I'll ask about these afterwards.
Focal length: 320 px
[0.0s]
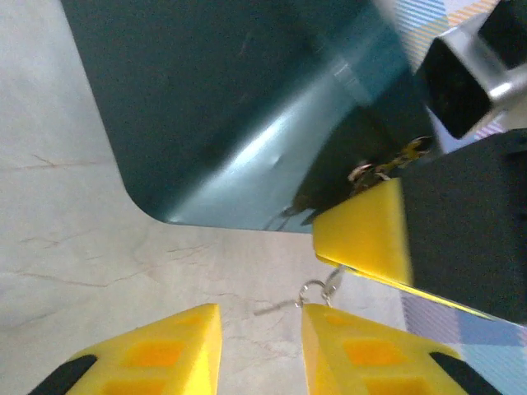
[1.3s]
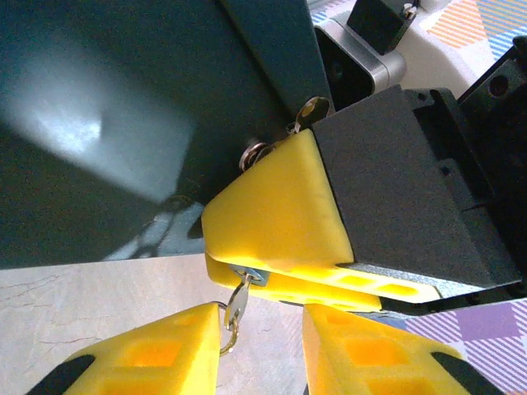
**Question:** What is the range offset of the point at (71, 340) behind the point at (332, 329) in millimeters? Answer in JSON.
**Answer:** {"result_mm": 69}

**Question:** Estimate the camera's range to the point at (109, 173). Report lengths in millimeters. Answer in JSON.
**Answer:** {"result_mm": 72}

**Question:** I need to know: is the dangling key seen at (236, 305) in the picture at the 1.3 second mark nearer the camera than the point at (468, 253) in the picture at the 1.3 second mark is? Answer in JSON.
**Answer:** {"result": false}

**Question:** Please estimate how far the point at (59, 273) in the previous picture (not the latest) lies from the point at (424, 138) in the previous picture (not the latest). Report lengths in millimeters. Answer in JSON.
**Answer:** {"result_mm": 145}

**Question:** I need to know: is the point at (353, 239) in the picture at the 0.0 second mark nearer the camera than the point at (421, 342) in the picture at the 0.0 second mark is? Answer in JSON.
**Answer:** {"result": false}

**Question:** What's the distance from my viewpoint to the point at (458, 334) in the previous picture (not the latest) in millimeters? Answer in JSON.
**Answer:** {"result_mm": 592}

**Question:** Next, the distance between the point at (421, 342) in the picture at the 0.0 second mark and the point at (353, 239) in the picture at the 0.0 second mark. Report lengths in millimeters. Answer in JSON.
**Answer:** {"result_mm": 54}

